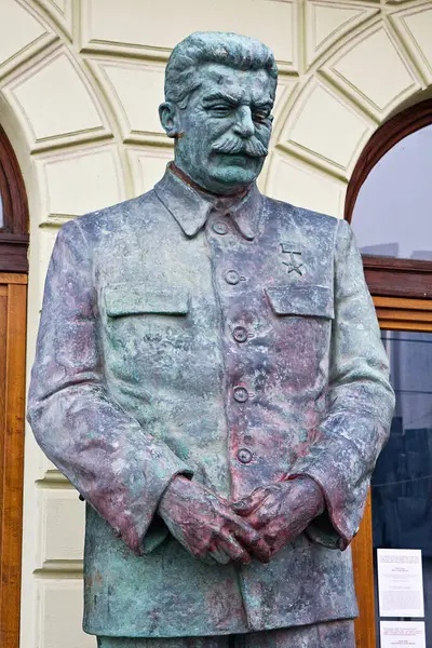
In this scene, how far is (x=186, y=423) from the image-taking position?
3.03m

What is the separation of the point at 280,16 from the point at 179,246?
2557 mm

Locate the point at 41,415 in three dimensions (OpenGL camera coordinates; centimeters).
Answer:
(-38, -20, -304)

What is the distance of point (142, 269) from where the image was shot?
10.4 ft

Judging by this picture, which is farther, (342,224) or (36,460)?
(36,460)

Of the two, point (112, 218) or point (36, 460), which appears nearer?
point (112, 218)

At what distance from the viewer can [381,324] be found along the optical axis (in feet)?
18.3

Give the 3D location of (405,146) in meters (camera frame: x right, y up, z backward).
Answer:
(0.79, 0.74, -5.82)

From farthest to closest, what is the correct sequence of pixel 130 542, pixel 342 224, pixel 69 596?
pixel 69 596, pixel 342 224, pixel 130 542

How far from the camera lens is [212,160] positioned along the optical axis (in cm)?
318

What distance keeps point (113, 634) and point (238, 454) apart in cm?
46

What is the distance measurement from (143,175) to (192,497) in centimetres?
258

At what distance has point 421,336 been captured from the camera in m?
5.63

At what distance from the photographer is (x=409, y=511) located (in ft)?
17.9

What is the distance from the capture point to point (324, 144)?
5.47 m

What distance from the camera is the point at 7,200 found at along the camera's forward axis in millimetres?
5238

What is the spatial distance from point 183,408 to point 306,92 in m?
2.74

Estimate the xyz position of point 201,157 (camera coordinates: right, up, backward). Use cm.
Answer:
(-3, 38, -319)

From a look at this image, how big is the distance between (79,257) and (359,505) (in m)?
0.84

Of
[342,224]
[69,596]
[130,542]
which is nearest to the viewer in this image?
[130,542]

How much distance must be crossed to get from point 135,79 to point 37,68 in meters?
0.37

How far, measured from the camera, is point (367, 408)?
309cm

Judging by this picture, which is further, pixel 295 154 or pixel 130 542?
pixel 295 154
